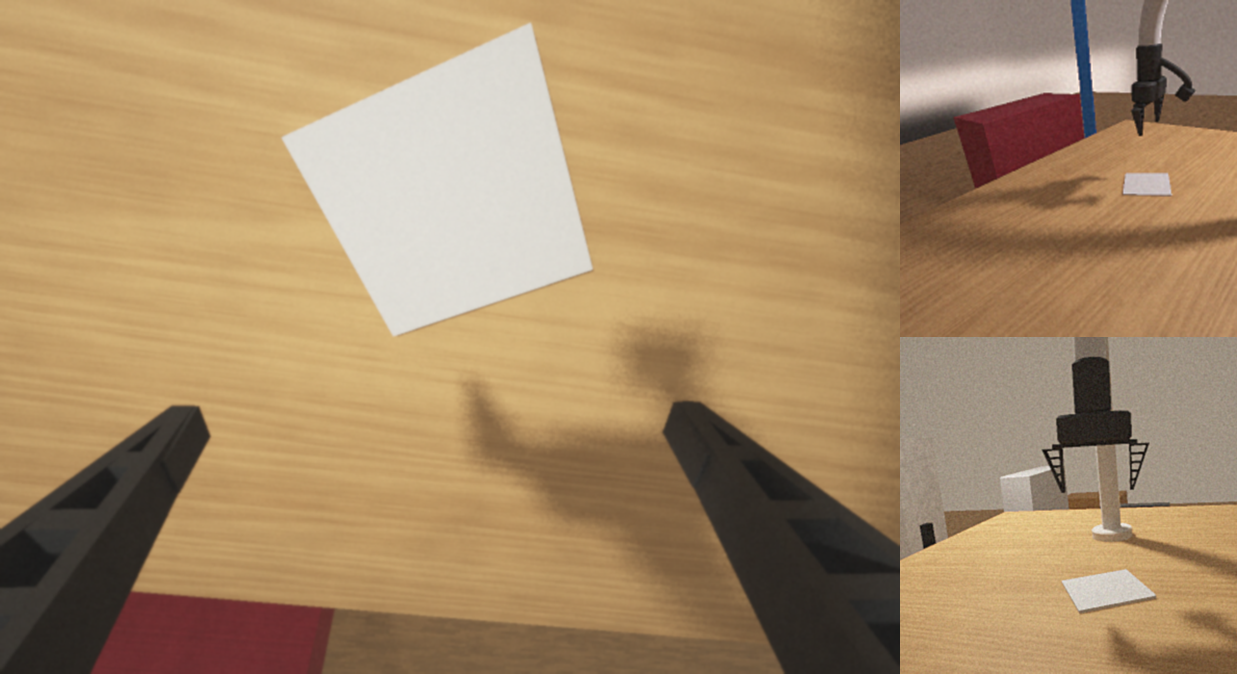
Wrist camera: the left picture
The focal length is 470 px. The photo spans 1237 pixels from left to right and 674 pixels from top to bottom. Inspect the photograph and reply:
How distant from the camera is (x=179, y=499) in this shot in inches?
13.51

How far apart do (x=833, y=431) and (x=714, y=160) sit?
212 millimetres

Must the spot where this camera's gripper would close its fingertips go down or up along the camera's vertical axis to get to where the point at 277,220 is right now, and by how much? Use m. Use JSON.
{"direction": "up", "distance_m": 0.072}

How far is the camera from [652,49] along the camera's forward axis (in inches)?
7.21

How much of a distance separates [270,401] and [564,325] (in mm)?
181

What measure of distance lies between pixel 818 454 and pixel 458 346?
256 mm

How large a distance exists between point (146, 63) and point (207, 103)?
0.081 feet

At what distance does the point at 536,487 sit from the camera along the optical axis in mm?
333

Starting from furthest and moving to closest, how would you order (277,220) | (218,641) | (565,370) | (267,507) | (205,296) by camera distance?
(218,641) > (267,507) > (565,370) > (205,296) > (277,220)

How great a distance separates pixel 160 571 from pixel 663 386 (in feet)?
1.397

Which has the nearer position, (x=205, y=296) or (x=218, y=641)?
(x=205, y=296)

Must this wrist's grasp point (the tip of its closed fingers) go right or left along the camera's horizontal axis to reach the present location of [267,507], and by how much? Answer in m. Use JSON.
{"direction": "left", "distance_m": 0.133}

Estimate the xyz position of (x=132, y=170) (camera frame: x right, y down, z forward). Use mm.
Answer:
(-142, -75, 210)

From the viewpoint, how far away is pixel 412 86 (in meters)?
0.187

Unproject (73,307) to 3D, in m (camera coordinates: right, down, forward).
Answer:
(-0.201, -0.016, 0.251)

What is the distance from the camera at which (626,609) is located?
1.411 ft

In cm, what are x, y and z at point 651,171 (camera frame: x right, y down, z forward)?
(9.0, -7.4, 20.9)

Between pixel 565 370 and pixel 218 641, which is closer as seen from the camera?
pixel 565 370

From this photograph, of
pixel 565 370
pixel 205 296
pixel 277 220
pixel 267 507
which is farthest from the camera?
pixel 267 507

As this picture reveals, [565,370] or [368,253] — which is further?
[565,370]

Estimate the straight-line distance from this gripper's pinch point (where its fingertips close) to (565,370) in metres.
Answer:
0.193

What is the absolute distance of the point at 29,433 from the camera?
30.5 centimetres

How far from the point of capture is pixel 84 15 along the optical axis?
0.584ft

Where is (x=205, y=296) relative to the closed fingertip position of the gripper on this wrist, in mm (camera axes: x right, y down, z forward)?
(-126, -38, 154)

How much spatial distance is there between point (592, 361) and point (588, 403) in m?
0.032

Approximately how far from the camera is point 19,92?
0.193 metres

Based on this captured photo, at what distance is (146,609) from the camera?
1.024 m
